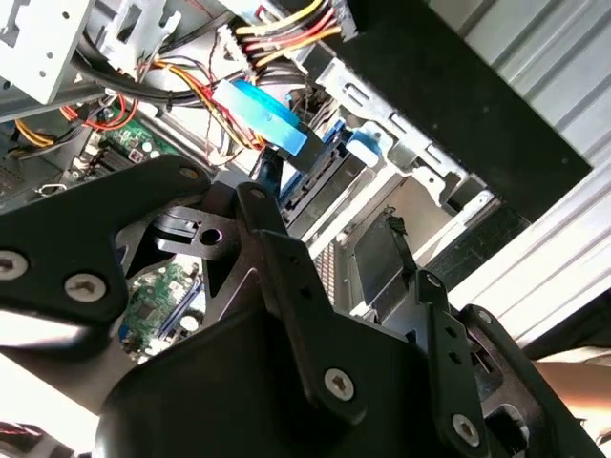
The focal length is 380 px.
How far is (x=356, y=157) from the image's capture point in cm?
19.2

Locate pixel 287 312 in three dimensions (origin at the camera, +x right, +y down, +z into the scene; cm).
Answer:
(-0.3, 1.7, 7.3)

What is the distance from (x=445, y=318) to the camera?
0.327 ft

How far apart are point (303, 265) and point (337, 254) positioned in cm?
26.4

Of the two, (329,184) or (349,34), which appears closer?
(349,34)

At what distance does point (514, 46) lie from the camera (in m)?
0.298

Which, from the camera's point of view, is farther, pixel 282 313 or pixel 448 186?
pixel 448 186

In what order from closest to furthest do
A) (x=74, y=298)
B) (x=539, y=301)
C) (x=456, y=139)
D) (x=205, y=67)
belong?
(x=74, y=298)
(x=456, y=139)
(x=205, y=67)
(x=539, y=301)

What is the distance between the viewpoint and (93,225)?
2.92 inches

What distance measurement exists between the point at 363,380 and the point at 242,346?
0.023 m

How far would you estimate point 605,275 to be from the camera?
382mm

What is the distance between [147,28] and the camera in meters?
0.256

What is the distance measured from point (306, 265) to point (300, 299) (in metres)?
0.012

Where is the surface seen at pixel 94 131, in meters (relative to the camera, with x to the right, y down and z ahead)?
(-0.183, -0.084, 0.328)

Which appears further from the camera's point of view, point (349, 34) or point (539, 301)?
point (539, 301)

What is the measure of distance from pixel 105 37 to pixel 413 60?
0.735 ft

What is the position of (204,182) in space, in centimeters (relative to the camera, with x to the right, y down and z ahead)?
(-2.8, -1.2, 10.6)

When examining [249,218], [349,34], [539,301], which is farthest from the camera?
[539,301]

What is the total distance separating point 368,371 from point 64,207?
70mm

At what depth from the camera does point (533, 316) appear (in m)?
0.411

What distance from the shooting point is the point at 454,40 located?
147mm

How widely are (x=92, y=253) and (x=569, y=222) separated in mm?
415

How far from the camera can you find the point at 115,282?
6.6 cm
